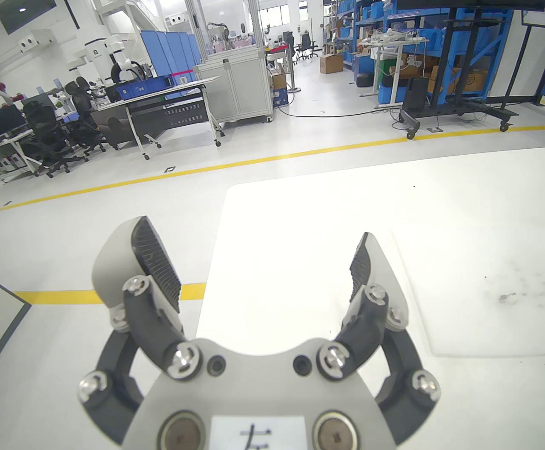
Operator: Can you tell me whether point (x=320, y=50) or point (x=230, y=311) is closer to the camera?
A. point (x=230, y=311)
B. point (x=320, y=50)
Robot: A
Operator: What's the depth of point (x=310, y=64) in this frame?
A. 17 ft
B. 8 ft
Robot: A
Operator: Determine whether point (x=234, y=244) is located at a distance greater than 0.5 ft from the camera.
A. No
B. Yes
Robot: B
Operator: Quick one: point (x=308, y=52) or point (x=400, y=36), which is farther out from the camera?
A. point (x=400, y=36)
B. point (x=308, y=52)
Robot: B
